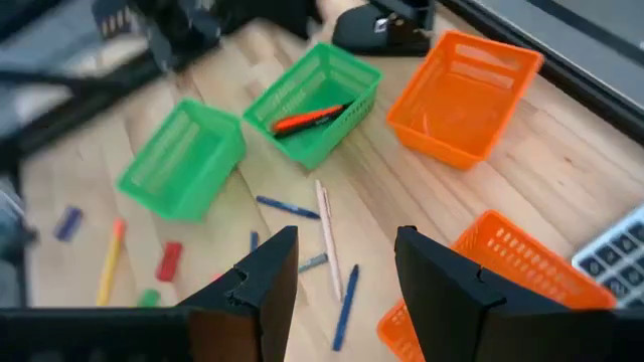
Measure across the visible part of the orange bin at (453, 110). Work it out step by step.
Real span ≈ 15.2 cm
Opposite edges: (427, 153), (493, 41)
Apparent span = √((493 - 427)² + (153 - 41)²) = 130 px
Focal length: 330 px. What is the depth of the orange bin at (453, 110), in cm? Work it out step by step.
Distance from the camera = focal length · real span / apparent span = 330 · 15.2 / 130 = 38.6 cm
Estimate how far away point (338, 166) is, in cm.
41.8
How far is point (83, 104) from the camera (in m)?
0.574
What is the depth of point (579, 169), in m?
0.348
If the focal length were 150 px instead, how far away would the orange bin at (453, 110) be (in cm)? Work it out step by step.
Distance from the camera = focal length · real span / apparent span = 150 · 15.2 / 130 = 17.5 cm
